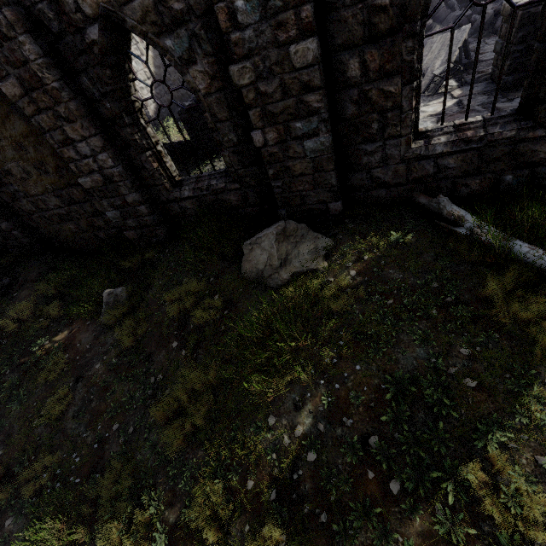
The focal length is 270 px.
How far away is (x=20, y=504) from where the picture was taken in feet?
14.4

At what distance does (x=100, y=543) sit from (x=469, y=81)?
14.0 meters

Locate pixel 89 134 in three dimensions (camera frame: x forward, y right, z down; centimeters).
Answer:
(562, -379, -286)

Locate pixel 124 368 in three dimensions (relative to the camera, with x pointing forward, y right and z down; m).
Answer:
(5.59, -3.03, 1.95)

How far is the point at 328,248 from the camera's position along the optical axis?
16.9 ft

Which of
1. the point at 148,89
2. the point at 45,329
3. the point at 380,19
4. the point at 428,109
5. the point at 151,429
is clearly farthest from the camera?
the point at 148,89

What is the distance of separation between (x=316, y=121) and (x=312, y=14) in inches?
51.6

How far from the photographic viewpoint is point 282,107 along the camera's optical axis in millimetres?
4484

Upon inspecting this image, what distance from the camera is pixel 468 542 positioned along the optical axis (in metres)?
2.36

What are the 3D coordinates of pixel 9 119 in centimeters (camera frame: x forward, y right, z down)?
(612, -590, -343)

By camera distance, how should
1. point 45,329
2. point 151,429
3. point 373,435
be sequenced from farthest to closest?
point 45,329 > point 151,429 > point 373,435

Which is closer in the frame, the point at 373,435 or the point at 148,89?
the point at 373,435

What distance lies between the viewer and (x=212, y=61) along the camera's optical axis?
4508 mm

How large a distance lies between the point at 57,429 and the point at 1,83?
6.64m

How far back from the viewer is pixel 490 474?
2.58m

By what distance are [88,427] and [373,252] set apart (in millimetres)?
6112

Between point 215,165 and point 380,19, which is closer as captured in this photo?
point 380,19

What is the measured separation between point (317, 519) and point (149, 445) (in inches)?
108

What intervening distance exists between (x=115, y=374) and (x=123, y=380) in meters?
0.29

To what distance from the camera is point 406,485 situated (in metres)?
2.67

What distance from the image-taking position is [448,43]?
31.6 feet

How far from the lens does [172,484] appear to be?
12.3 feet

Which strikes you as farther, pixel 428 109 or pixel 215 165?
pixel 215 165
